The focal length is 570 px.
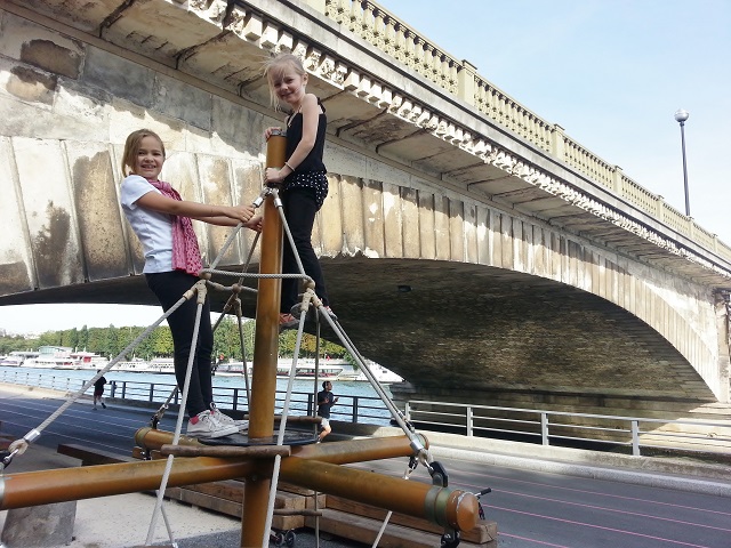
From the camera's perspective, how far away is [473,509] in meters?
1.61

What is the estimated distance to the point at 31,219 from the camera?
475 cm

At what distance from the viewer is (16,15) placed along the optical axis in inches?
195

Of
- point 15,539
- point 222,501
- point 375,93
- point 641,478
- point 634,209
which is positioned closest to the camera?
point 15,539

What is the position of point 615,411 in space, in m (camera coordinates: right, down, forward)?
(10.46, 5.77, 24.03)

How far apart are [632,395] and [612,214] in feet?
41.5

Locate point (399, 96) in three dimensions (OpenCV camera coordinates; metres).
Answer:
(0.46, -2.45, 7.90)

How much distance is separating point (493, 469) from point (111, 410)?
17.8 metres

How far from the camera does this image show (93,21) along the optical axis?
5.46 metres

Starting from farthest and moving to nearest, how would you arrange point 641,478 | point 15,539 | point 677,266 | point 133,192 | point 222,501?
point 677,266 > point 641,478 > point 222,501 > point 15,539 > point 133,192

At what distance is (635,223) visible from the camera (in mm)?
15844

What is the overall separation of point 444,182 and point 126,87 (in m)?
6.01

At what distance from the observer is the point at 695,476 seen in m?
11.0

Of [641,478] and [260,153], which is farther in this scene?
[641,478]

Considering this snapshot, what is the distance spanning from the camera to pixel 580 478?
36.8 feet

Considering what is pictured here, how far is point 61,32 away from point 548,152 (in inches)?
383

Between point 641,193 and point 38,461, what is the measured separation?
1670cm

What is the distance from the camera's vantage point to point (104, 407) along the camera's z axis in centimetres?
2466

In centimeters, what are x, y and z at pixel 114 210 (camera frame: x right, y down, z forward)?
(-232, -59, 531)

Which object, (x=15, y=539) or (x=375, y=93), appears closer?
(x=15, y=539)

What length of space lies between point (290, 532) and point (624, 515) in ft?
17.2

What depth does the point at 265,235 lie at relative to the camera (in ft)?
8.45

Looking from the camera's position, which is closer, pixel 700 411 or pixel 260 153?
pixel 260 153
